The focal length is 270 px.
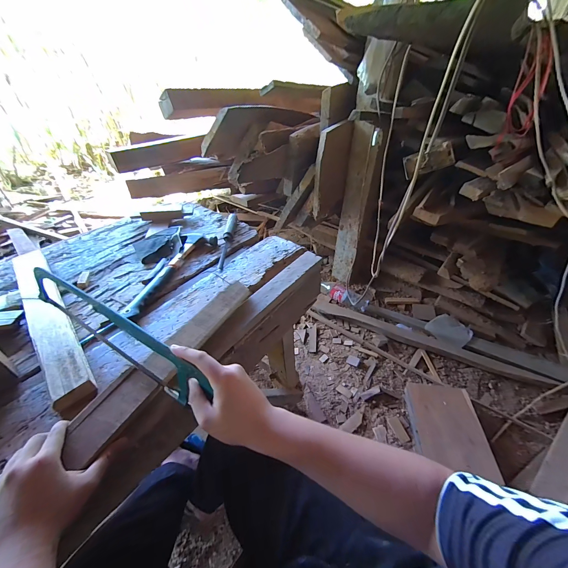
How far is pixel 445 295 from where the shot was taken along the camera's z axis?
146.8 cm

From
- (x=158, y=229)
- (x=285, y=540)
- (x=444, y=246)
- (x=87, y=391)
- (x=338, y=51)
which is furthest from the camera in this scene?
(x=444, y=246)

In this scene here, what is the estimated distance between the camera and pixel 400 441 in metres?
1.03

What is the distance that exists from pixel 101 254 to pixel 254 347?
1.670 feet

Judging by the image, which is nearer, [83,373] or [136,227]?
[83,373]

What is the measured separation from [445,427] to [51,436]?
3.773 ft

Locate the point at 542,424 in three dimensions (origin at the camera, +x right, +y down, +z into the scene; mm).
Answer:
(1033, 563, 1069)

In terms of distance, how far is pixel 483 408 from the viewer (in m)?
1.11

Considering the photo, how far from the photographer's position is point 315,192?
126.3cm

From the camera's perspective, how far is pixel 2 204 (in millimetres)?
1809

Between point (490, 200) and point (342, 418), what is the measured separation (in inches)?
42.14

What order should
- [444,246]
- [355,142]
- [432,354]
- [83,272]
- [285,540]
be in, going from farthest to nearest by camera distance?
[444,246]
[432,354]
[355,142]
[83,272]
[285,540]

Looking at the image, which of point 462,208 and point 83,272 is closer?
point 83,272

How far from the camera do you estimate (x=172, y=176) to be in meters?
1.72

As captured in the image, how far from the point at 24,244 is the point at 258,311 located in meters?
1.56

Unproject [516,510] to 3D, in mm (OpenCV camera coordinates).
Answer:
(206, 200, 236)

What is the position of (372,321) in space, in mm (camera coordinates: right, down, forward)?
(470, 201, 1424)

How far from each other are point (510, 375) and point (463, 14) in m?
1.38

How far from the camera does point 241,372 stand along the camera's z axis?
349 millimetres

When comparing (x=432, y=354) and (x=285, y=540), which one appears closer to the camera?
(x=285, y=540)

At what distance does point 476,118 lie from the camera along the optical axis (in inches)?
29.89

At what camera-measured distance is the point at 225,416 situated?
0.32m

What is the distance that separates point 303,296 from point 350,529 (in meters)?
0.45
